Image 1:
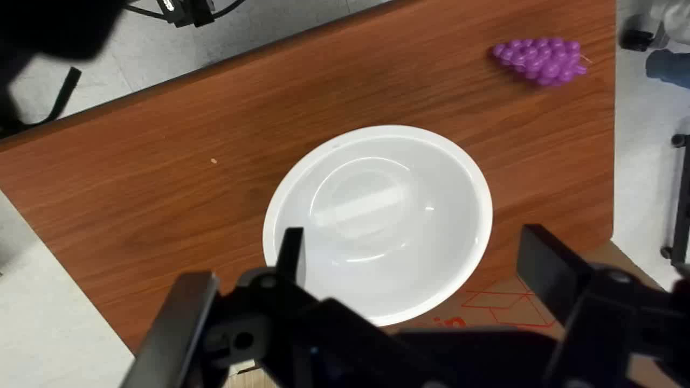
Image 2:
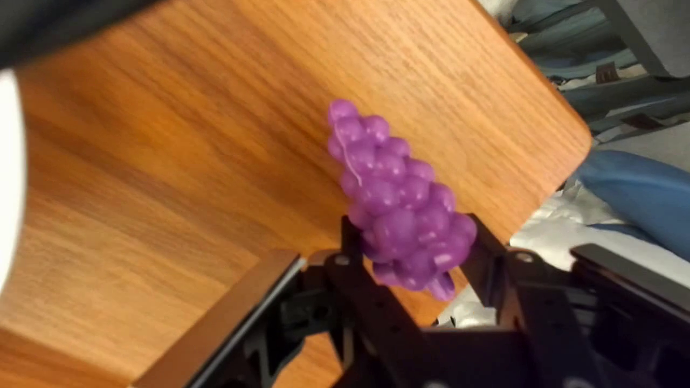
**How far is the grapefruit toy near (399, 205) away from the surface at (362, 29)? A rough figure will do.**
0.08 metres.

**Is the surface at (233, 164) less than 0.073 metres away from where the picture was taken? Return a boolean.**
False

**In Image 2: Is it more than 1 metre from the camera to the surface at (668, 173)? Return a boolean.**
False

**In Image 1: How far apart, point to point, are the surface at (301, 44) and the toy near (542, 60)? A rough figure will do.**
0.22 metres.

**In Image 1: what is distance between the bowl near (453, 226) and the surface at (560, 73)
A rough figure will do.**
0.17 metres.

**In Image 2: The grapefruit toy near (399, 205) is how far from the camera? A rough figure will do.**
0.14 metres.

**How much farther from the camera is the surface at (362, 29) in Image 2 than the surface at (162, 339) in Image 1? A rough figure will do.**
0.07 metres.

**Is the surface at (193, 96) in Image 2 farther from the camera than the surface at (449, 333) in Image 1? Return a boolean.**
True

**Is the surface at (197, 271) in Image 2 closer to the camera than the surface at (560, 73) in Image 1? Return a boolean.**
True

